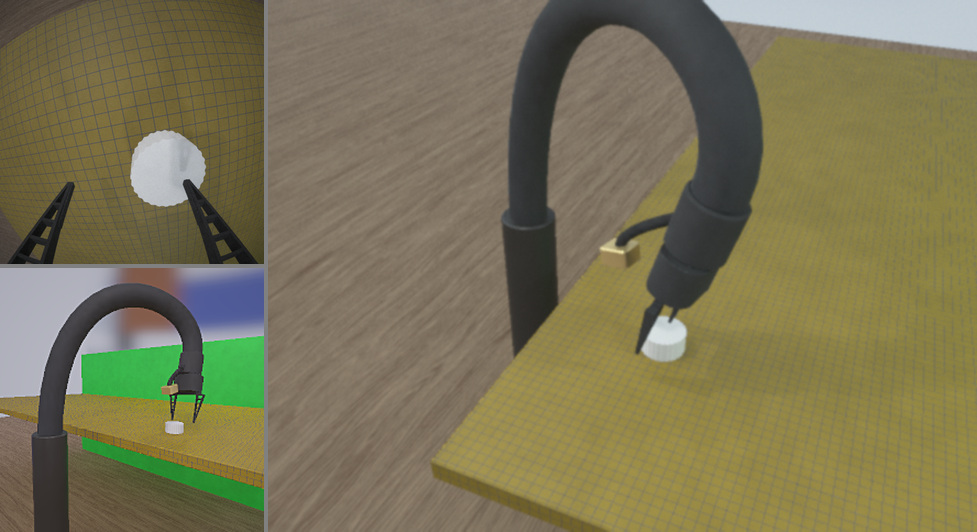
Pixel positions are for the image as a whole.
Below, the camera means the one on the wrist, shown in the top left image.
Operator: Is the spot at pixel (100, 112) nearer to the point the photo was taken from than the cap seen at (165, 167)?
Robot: No.
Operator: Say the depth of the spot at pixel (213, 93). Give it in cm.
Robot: 11.5 centimeters.
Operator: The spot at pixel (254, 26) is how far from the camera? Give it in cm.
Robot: 9.6 centimeters.
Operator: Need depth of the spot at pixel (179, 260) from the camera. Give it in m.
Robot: 0.163 meters.
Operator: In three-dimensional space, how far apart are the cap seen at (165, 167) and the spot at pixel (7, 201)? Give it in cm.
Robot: 23.1 centimeters.
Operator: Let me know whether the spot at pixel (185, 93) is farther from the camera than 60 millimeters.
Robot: Yes.
